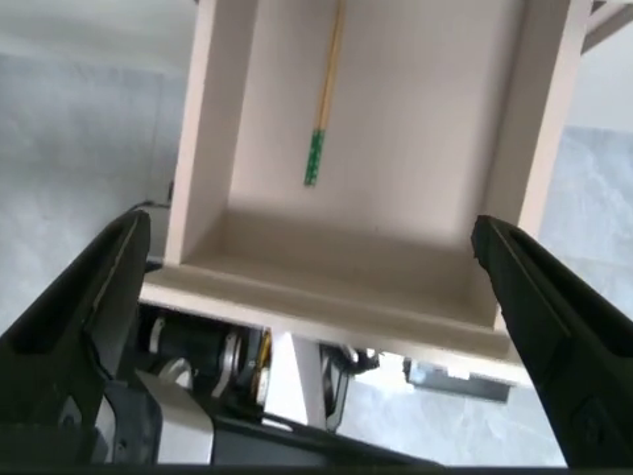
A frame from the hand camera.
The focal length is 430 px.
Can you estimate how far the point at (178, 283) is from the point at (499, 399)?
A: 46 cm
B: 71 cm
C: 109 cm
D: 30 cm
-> B: 71 cm
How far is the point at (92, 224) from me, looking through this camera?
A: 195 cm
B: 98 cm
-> B: 98 cm
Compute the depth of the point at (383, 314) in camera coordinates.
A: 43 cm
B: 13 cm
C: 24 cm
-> A: 43 cm
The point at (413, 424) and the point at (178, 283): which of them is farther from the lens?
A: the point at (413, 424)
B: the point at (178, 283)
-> A: the point at (413, 424)
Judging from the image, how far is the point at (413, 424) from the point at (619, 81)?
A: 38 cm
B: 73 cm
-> B: 73 cm
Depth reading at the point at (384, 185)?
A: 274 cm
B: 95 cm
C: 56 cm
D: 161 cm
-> C: 56 cm
